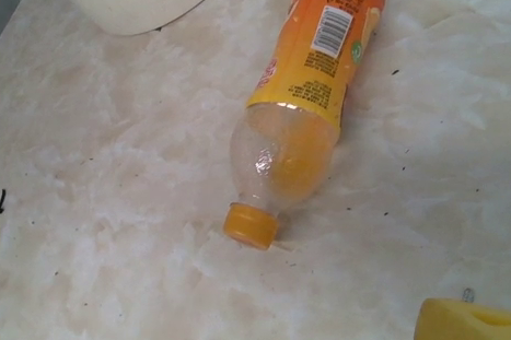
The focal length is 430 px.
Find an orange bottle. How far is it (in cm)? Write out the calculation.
Location: (286, 132)
Opposite edges: (257, 85), (340, 115)
Size in pixels = √((340 − 257)² + (115 − 85)²) = 88 px
Actual size ≈ 5.4 cm
Depth = focal length × actual size / size in pixels = 430 × 5.4 / 88 = 26.4 cm
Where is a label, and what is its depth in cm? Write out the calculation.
Location: (337, 6)
Opposite edges: (283, 25), (363, 54)
Size in pixels = √((363 − 283)² + (54 − 25)²) = 85 px
Actual size ≈ 5.5 cm
Depth = focal length × actual size / size in pixels = 430 × 5.5 / 85 = 27.8 cm
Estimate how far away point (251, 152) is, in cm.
25.9
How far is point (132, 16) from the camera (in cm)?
44.8
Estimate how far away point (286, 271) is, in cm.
26.7
